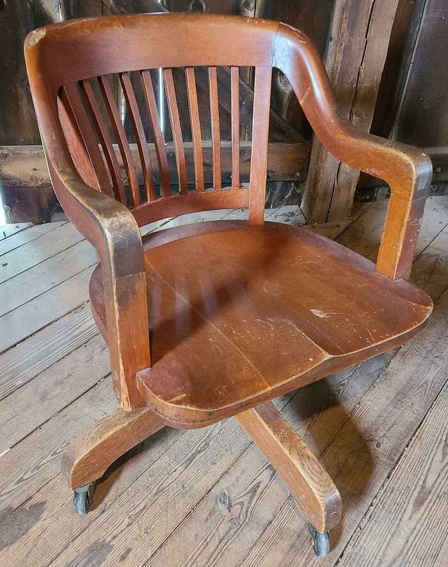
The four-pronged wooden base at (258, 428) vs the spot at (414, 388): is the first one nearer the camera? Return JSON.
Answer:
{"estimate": true}
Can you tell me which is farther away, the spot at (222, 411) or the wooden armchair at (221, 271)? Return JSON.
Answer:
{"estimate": "wooden armchair at (221, 271)"}
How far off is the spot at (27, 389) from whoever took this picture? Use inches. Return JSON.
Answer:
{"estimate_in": 57.7}
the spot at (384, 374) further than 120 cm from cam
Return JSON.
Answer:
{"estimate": true}
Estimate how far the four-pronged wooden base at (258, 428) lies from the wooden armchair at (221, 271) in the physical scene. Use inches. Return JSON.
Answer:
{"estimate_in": 11.1}
